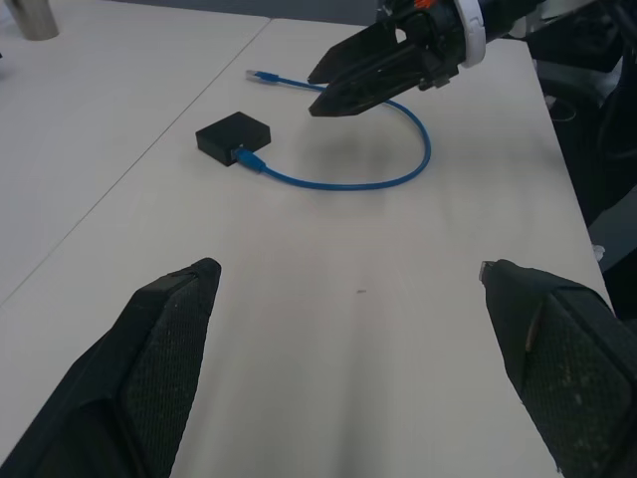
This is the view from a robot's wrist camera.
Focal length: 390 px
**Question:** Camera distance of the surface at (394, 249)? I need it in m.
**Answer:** 0.281m

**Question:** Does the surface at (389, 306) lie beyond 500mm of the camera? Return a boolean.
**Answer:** false

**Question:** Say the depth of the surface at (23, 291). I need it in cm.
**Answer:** 24.4cm

